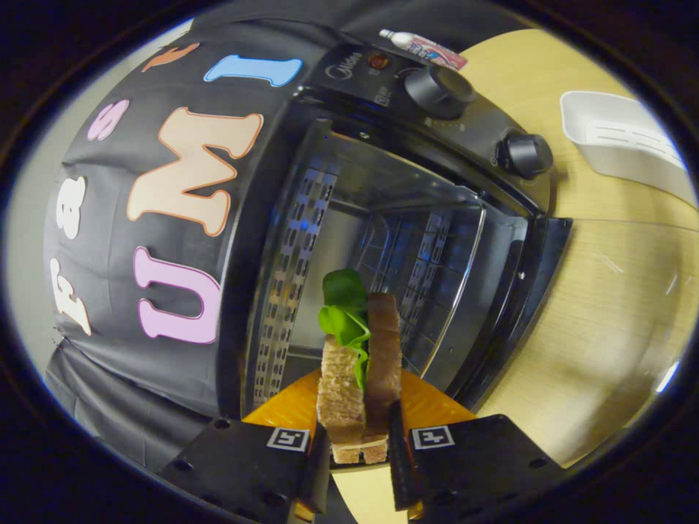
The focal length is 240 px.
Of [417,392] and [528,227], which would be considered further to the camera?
[528,227]

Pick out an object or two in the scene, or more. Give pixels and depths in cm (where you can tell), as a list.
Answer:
- white tray (618, 138)
- sandwich (360, 372)
- white tube (421, 49)
- table (618, 291)
- black toaster oven (400, 188): 16.1 cm

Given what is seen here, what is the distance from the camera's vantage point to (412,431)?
58mm

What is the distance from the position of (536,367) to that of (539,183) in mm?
148

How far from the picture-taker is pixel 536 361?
117 mm

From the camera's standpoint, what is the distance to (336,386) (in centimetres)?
8.7

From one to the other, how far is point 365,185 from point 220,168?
513 millimetres

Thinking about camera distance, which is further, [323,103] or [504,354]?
[504,354]

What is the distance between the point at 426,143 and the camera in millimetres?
92

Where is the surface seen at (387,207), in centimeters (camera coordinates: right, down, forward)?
(4.1, -6.8, 25.1)

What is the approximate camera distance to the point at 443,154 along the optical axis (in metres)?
0.096

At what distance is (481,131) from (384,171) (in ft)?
0.210

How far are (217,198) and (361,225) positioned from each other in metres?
0.420

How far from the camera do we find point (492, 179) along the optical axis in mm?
104

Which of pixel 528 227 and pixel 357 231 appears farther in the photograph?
pixel 357 231

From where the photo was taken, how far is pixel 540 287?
11.8cm

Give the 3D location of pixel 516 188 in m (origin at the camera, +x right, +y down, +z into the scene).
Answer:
(0.095, -0.050, 0.106)

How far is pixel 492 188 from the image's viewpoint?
10.9 cm
